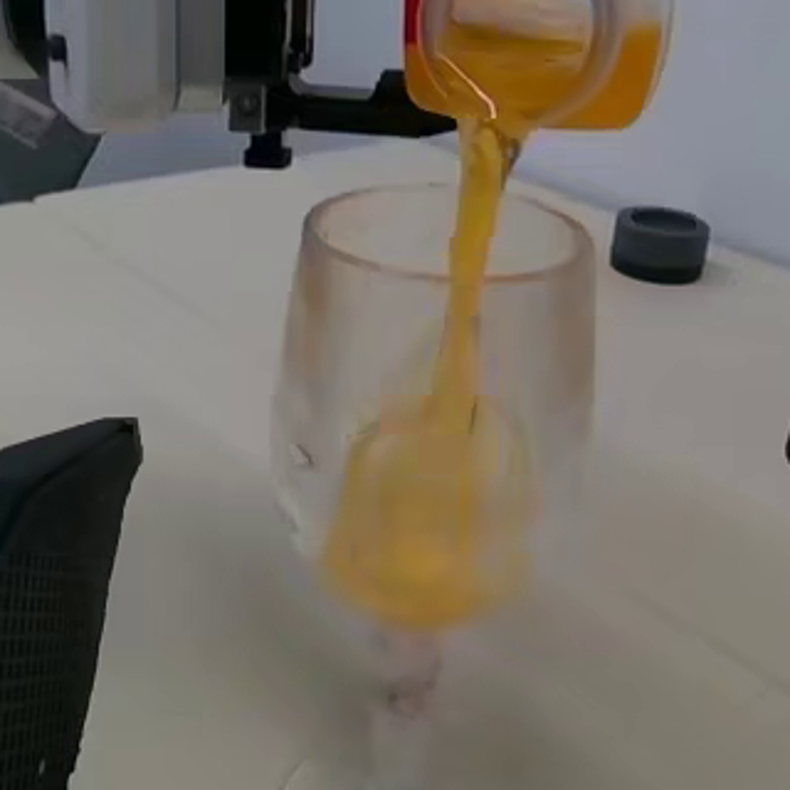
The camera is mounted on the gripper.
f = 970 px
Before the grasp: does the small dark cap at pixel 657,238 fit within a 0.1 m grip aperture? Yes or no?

Yes.

